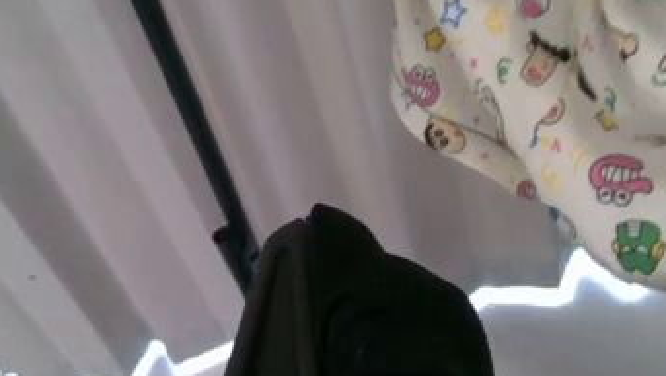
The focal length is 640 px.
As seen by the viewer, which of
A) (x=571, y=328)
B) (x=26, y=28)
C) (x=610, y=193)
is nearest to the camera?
(x=610, y=193)

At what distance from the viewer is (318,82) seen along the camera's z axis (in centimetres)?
112.9

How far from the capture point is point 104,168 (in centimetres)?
117.0

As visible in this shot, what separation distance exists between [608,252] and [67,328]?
1150mm

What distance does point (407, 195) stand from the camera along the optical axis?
1299 millimetres

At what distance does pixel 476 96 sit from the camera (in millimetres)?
719

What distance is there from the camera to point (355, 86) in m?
1.145

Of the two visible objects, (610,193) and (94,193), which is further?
(94,193)

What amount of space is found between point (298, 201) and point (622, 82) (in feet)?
2.585

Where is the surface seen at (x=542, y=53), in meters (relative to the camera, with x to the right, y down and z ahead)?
(0.188, -0.121, 0.620)

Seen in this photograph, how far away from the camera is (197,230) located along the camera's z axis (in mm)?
1259

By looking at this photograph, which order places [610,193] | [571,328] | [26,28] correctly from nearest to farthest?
[610,193], [26,28], [571,328]

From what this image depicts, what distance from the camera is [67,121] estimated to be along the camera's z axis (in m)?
1.106

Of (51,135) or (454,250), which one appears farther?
(454,250)

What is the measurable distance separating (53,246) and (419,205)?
0.761 meters

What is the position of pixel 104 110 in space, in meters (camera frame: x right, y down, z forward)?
(-0.405, -0.138, 1.095)

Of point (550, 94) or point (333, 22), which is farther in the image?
point (333, 22)

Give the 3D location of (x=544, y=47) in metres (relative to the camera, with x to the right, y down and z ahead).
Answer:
(0.185, -0.123, 0.606)

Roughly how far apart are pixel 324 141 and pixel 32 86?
1.730 feet

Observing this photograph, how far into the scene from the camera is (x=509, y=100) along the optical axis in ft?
2.096

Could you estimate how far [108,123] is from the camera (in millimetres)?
1112

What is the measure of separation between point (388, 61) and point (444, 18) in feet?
1.582

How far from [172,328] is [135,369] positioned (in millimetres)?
137
